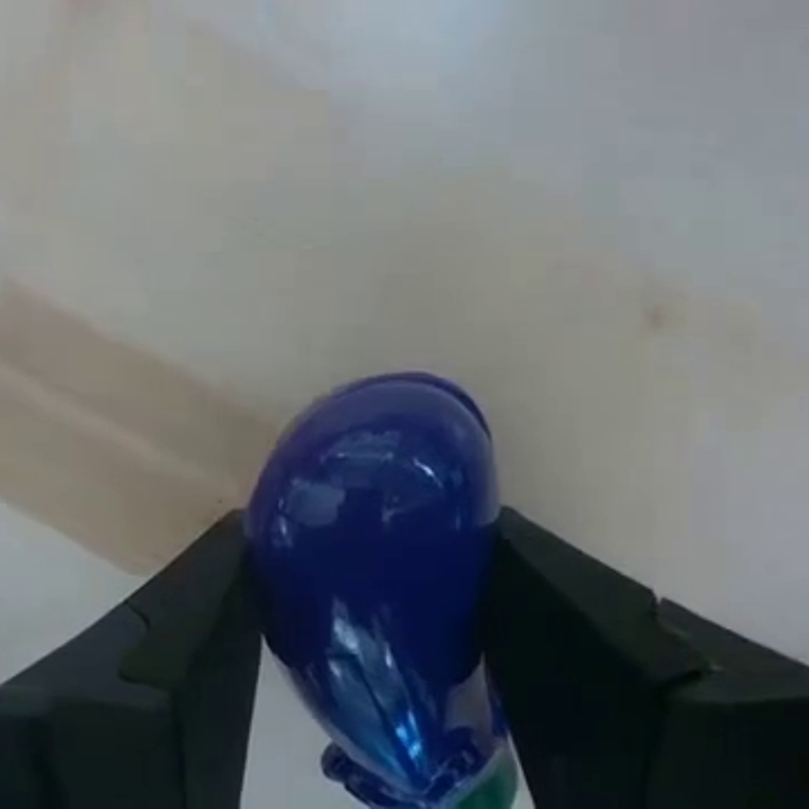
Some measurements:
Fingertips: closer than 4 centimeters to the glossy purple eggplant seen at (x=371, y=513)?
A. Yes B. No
A
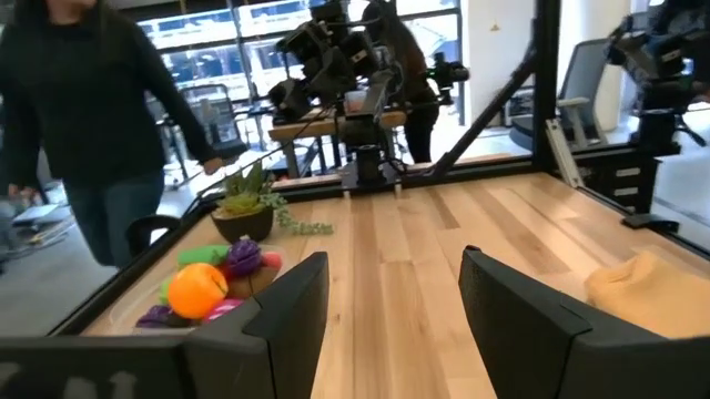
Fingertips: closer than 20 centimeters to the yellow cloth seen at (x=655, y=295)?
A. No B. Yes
A
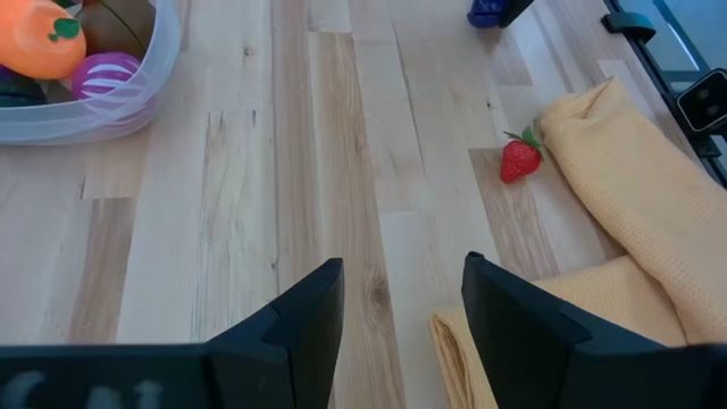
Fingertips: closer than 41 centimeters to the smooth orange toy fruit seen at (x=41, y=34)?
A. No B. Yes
B
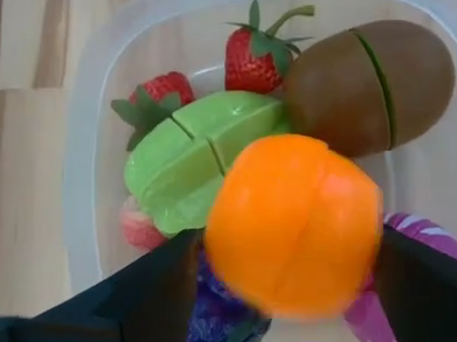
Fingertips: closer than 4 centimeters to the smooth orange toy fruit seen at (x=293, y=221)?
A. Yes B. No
A
